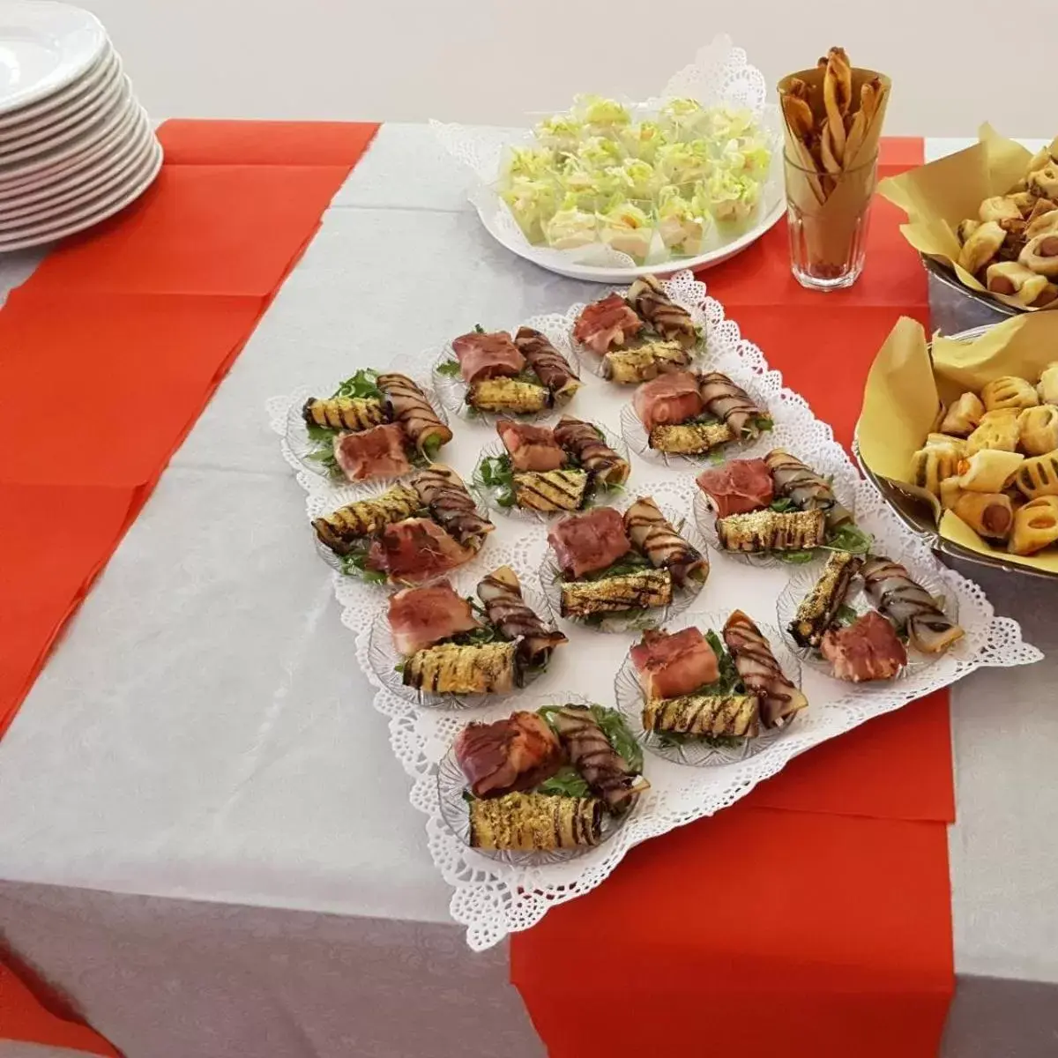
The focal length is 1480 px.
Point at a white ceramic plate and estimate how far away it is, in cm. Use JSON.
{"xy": [635, 271], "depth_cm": 134.9}
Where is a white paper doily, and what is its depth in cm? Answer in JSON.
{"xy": [601, 656], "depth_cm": 102.9}
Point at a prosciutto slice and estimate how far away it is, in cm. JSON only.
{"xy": [415, 550], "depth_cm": 107.2}
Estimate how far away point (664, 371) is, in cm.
124.3
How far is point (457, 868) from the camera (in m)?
0.910
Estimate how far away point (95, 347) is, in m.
1.310
